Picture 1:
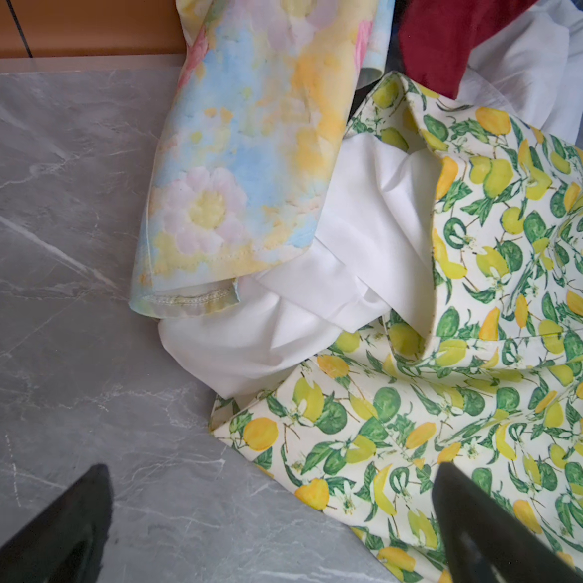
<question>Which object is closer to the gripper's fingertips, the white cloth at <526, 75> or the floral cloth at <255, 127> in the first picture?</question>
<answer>The floral cloth</answer>
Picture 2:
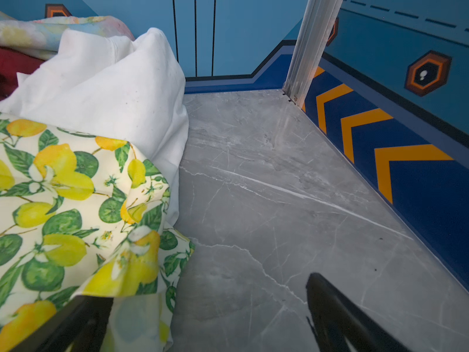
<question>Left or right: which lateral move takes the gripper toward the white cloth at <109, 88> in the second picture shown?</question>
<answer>Left</answer>
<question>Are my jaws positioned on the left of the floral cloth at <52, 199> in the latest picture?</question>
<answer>No</answer>
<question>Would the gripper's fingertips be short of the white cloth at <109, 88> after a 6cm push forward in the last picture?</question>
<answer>Yes</answer>
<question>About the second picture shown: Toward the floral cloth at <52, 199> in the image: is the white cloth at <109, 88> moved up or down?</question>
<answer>Down</answer>
